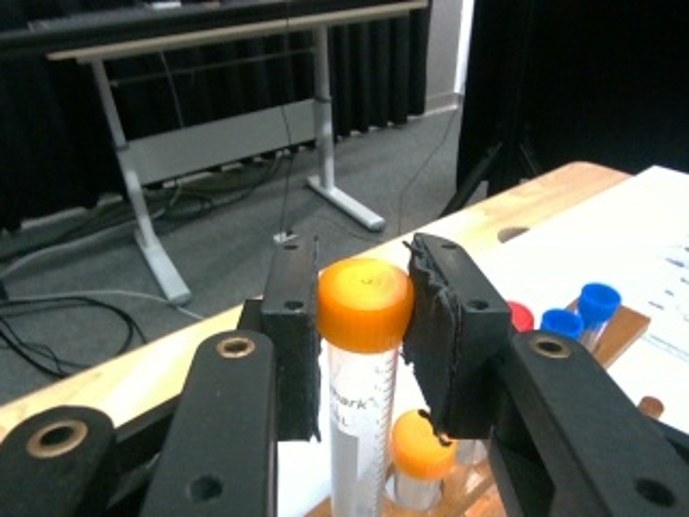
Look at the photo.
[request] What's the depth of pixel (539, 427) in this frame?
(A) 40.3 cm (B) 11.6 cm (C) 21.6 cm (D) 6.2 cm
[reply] D
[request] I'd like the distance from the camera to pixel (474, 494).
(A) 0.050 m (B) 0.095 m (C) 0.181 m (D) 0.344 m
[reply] C
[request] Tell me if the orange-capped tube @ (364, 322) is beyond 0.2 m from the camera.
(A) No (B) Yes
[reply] A
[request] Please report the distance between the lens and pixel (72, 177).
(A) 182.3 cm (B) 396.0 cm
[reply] A
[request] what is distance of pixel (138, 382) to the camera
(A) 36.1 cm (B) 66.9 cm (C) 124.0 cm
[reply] A
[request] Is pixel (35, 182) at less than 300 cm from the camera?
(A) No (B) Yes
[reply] B
